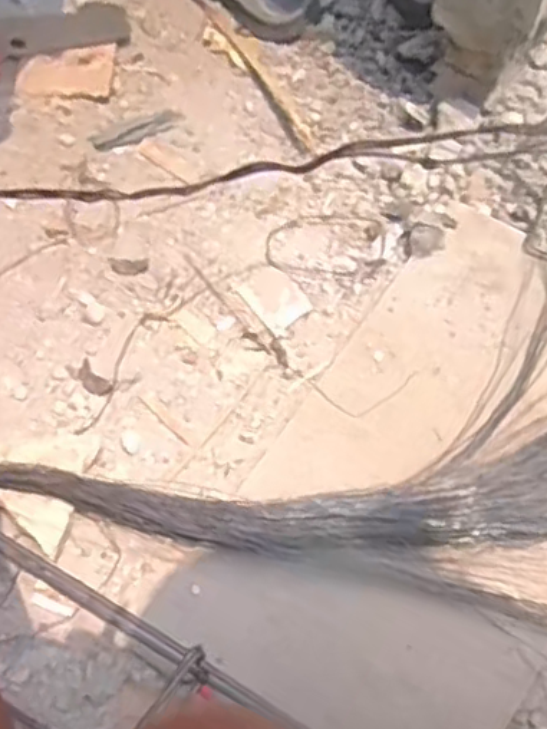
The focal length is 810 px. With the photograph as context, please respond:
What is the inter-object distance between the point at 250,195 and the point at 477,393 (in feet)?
1.122

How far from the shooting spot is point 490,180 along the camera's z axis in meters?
0.933

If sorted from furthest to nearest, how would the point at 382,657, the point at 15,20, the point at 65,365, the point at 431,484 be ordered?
the point at 15,20, the point at 65,365, the point at 431,484, the point at 382,657

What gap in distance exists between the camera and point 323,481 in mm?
763

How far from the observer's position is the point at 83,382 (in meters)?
0.813

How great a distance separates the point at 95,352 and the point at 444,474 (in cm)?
36.6

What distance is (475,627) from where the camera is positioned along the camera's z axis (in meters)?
0.675

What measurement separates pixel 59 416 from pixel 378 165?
0.452m

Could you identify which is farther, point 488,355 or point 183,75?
point 183,75

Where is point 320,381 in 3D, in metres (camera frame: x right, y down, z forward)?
(0.048, 0.019, 0.822)

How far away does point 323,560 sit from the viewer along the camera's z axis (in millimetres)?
701

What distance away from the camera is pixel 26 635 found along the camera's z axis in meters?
0.684

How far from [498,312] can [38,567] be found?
515 millimetres

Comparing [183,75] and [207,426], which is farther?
[183,75]

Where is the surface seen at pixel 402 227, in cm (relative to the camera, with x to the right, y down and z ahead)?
(14.0, -14.2, 89.7)

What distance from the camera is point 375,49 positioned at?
3.386 ft

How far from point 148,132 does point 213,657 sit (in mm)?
591

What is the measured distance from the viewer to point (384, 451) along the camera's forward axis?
0.778 m

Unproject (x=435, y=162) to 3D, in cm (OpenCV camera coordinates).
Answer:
(18.3, -22.0, 94.6)

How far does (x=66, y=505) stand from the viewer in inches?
28.74

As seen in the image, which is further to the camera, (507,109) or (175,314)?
(507,109)

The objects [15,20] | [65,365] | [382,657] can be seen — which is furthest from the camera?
[15,20]

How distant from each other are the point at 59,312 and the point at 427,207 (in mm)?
405
